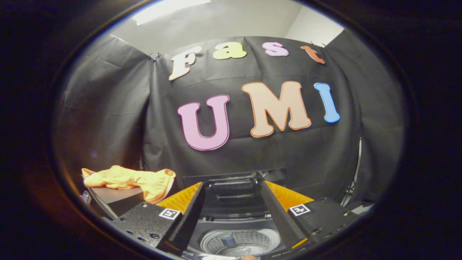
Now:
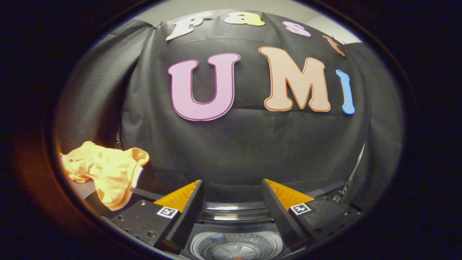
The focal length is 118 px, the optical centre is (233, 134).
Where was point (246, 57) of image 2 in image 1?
[234, 96]
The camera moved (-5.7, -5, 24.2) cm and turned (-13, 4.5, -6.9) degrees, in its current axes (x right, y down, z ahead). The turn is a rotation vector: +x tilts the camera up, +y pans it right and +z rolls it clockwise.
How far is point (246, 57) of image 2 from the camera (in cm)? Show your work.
Same point in image 1: (234, 96)
Lens distortion: too large to triangulate
Depth ≈ 35.5 cm
